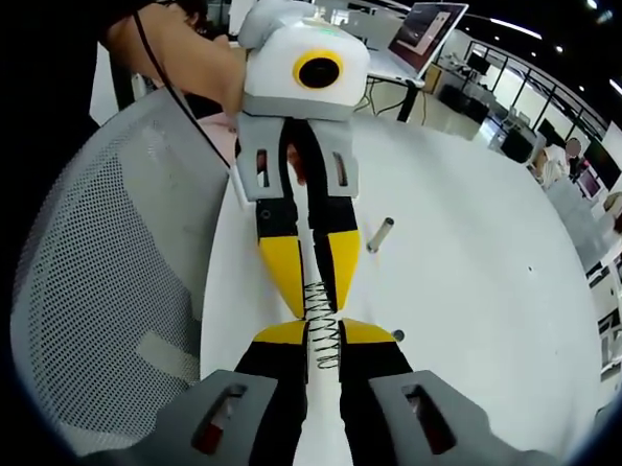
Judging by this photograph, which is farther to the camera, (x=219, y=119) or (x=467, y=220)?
(x=219, y=119)

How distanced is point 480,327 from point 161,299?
1.291ft

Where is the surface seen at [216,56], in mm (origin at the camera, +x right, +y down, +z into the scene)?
(-87, -159, 140)

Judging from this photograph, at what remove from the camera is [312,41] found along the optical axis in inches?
3.15

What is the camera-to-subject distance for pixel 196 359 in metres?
0.20

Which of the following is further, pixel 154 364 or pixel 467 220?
pixel 467 220

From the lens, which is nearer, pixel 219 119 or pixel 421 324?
pixel 421 324

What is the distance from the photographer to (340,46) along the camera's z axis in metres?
0.08

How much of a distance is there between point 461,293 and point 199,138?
42.8cm

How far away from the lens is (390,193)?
1.136 feet

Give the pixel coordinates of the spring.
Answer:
[320,328]

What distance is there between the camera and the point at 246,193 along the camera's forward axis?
0.395 feet

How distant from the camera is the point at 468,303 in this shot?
24.3 centimetres

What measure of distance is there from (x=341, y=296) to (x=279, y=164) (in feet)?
0.28

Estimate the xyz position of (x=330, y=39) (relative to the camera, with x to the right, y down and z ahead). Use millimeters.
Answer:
(9, -99, 80)

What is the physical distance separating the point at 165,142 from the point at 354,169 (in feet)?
0.71

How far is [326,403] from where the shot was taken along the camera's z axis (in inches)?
6.50

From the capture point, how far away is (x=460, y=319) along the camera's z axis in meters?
0.23
